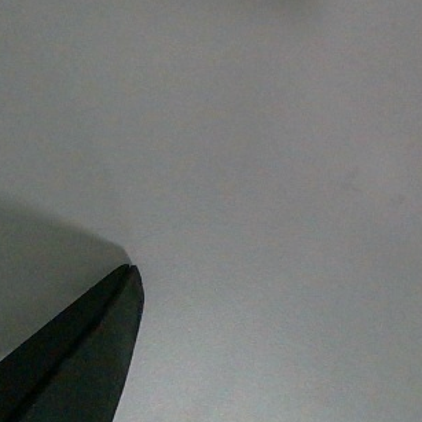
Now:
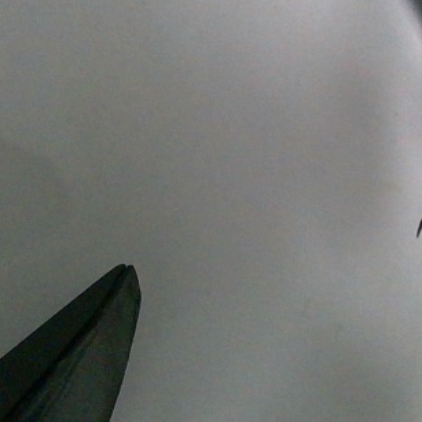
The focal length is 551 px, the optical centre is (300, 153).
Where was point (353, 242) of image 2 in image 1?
[414, 95]
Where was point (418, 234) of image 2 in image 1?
out of view
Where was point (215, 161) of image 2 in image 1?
out of view
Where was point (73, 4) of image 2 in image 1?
out of view
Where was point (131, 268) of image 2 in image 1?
on the gripper
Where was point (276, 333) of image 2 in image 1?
[317, 212]
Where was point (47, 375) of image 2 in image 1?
on the gripper
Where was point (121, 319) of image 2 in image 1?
on the gripper
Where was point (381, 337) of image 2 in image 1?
out of view
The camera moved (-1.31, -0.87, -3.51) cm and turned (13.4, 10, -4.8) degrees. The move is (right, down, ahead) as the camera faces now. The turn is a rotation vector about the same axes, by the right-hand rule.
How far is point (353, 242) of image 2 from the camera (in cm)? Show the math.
Match in image 1: (414, 95)
Lens distortion: small
Without the rotation = (414, 95) rotated by (-13.4, -10, 4.8) degrees = (315, 230)
Shift in x = 315 - 353 = -38 px
Pixels from centre = 315 - 300 = 15 px
Depth = (focal length * move right - pixels from centre * move ahead) / shift = (551 * (-1.31) - 15 * (-3.51)) / (-38) = (-721.81 - (-52.65)) / (-38) = -669.16 / (-38) = 17.6 cm
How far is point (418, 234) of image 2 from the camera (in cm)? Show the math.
Match in image 1: out of view, so can't triangulate
Estimated depth: about 20.3 cm
